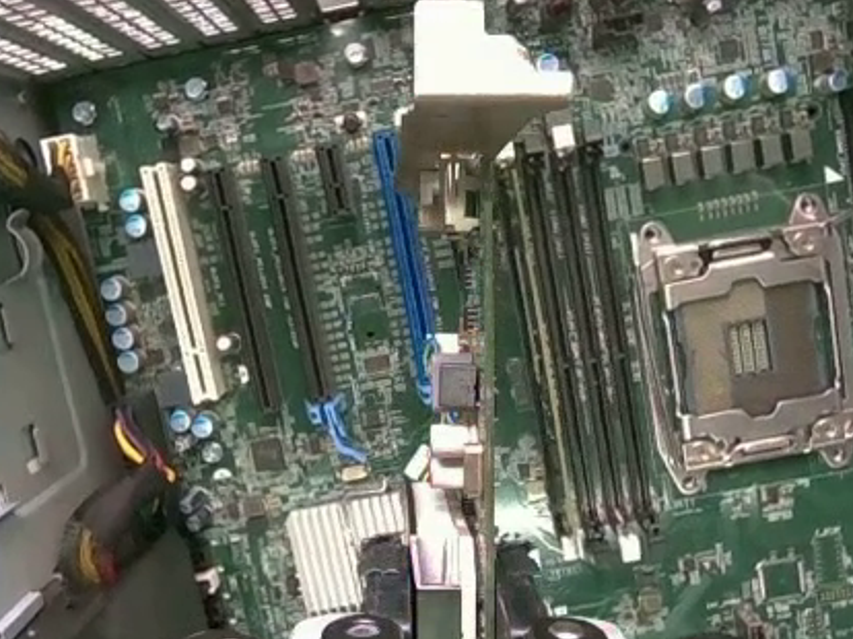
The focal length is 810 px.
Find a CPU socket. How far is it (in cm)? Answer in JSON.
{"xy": [746, 332], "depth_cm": 29.2}
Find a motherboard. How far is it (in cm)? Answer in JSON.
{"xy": [746, 376], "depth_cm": 29.4}
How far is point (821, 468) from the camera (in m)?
0.301
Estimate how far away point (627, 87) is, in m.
0.284
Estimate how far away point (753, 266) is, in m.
0.288
